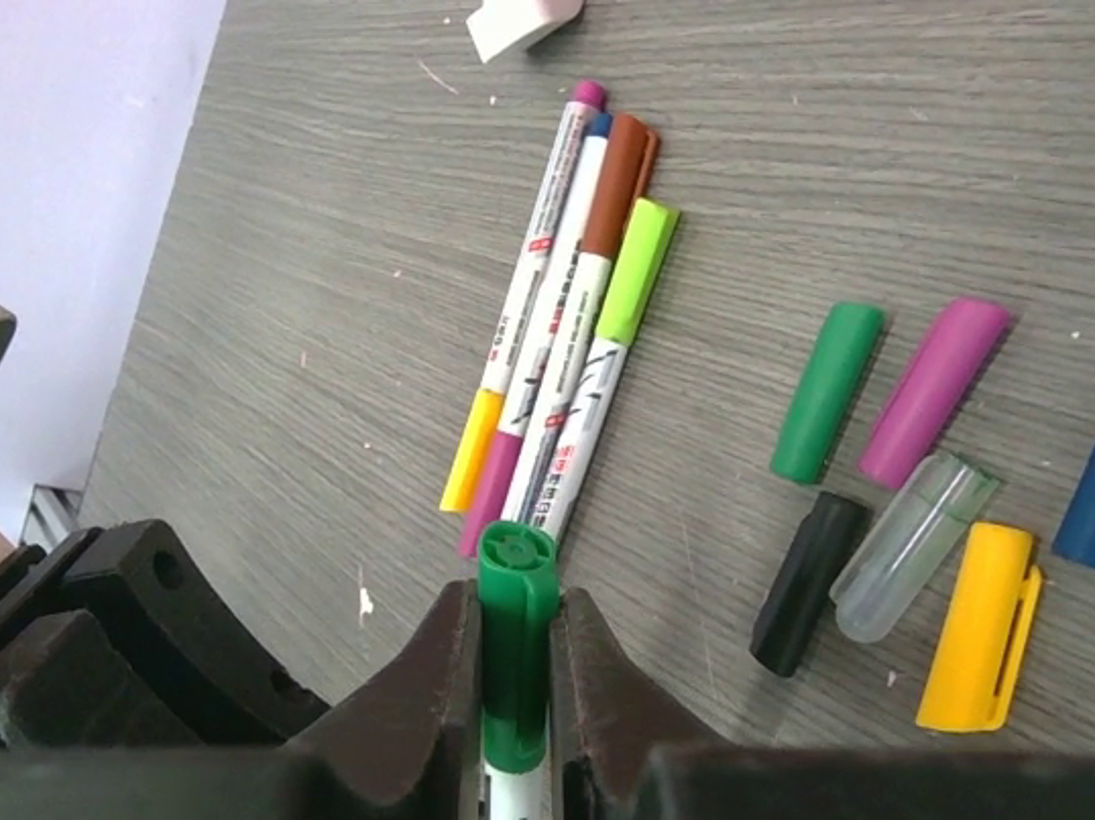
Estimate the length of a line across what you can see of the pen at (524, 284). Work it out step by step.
Actual size ≈ 13.9 cm
Edge pixels: (449, 509), (592, 81)
Size in pixels = √((592 - 449)² + (509 - 81)²) = 451 px
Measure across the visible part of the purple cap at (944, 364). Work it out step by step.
Actual size ≈ 4.1 cm
Edge pixels: (873, 477), (985, 302)
Size in pixels = √((985 - 873)² + (477 - 302)²) = 208 px
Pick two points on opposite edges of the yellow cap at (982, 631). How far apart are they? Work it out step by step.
Actual size ≈ 1.4 cm
Edge pixels: (948, 621), (1024, 643)
Size in pixels = √((1024 - 948)² + (643 - 621)²) = 79 px
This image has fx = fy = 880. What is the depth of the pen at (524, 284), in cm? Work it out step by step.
Depth = focal length × actual size / size in pixels = 880 × 13.9 / 451 = 27.1 cm
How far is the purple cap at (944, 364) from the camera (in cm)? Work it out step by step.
Depth = focal length × actual size / size in pixels = 880 × 4.1 / 208 = 17.3 cm
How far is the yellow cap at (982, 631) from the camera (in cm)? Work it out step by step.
Depth = focal length × actual size / size in pixels = 880 × 1.4 / 79 = 15.6 cm
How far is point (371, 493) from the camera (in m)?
0.334
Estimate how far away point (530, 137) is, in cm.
29.7
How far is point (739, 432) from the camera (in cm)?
22.2
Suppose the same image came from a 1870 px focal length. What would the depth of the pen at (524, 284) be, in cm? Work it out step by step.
Depth = focal length × actual size / size in pixels = 1870 × 13.9 / 451 = 57.6 cm
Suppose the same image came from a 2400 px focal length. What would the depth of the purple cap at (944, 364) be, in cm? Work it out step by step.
Depth = focal length × actual size / size in pixels = 2400 × 4.1 / 208 = 47.3 cm
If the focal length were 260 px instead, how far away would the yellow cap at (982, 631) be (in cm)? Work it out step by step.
Depth = focal length × actual size / size in pixels = 260 × 1.4 / 79 = 4.6 cm
